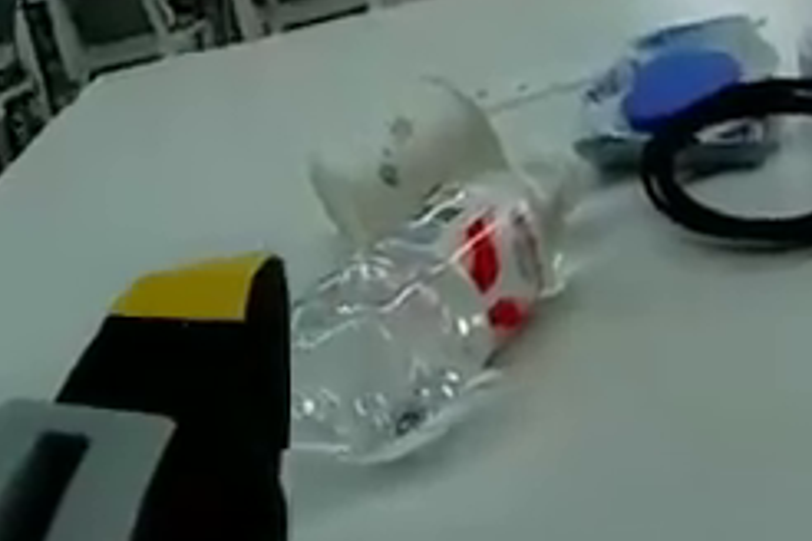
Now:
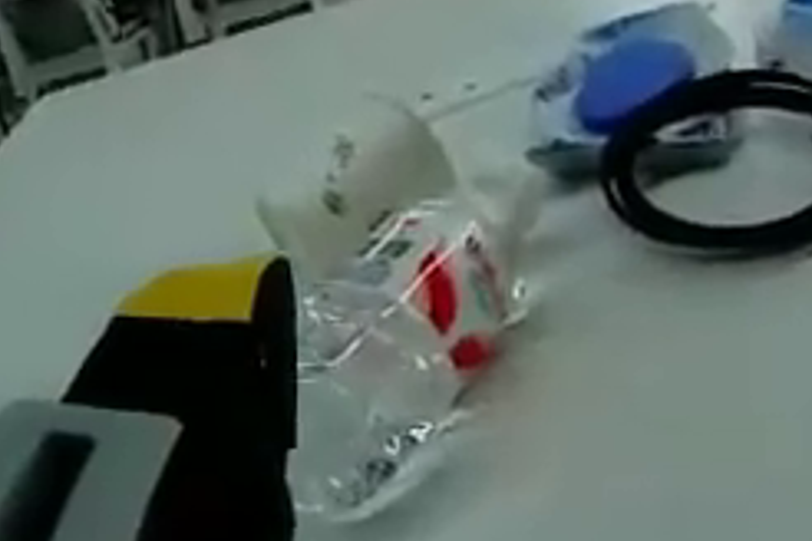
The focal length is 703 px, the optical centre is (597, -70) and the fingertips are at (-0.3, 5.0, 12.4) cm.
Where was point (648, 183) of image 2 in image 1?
[687, 178]
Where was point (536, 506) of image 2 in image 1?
[555, 460]
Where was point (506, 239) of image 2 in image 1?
[548, 218]
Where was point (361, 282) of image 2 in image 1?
[413, 241]
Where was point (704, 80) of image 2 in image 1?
[749, 86]
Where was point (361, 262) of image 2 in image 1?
[415, 224]
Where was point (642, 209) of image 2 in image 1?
[679, 201]
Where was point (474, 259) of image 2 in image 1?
[518, 230]
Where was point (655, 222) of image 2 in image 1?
[691, 213]
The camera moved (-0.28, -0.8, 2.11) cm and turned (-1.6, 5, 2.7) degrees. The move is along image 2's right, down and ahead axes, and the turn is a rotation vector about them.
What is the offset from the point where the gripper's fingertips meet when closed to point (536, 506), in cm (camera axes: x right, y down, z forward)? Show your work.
Same point in image 1: (555, 460)
Lens distortion: too large to triangulate
Depth by eye ≈ 15.5 cm
Right of the camera ≈ -1.8 cm
Down from the camera ≈ 17.0 cm
Offset = (right, down, depth) - fingertips = (-1.8, 17.0, 15.5) - (-0.3, 5.0, 12.4) = (-1.5, 12.0, 3.1) cm
If I closed now, would that point be between the fingertips? no
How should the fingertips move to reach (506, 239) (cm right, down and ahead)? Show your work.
Same point in image 1: (548, 218)
Lens distortion: too large to triangulate
Depth by eye ≈ 25.4 cm
Right of the camera ≈ -3.6 cm
Down from the camera ≈ 12.0 cm
Offset = (right, down, depth) - fingertips = (-3.6, 12.0, 25.4) - (-0.3, 5.0, 12.4) = (-3.3, 7.0, 13.0) cm
If I closed now, would that point be between the fingertips? no
